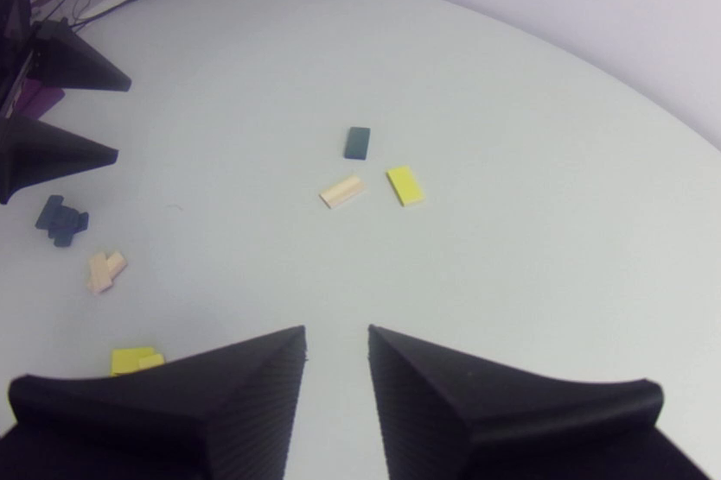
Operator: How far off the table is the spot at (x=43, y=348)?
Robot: 0.000 meters
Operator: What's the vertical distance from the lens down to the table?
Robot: 0.292 meters
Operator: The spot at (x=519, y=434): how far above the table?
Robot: 0.233 meters
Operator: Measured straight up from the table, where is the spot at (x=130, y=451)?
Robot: 0.235 meters
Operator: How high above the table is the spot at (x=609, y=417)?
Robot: 0.233 meters
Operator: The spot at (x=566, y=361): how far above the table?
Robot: 0.000 meters
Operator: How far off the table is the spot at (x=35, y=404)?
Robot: 0.241 meters
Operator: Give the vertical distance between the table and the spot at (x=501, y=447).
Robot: 0.232 meters
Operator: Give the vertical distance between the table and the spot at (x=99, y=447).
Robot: 0.235 meters
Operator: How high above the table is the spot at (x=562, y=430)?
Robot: 0.233 meters
